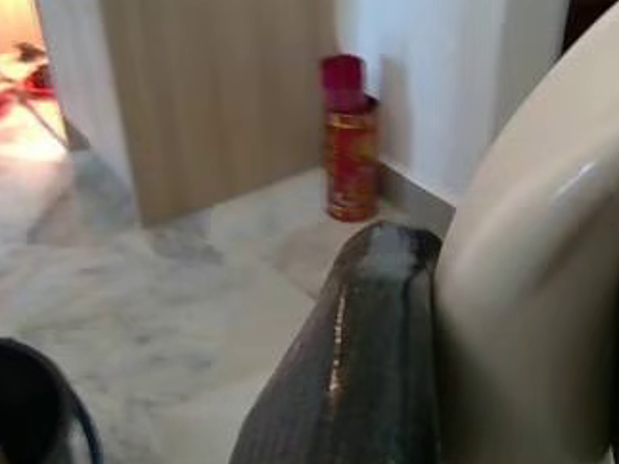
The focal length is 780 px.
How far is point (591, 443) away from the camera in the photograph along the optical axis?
77mm

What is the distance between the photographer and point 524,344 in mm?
69

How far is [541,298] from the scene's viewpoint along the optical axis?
0.219 feet

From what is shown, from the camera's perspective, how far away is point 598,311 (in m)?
0.068

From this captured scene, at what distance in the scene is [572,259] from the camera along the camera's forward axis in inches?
2.56

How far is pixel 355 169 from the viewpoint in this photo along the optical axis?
4.650 ft

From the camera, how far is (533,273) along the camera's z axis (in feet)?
0.215

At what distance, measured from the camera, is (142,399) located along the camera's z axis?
3.712ft

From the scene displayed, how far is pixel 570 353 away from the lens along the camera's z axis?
0.068 m
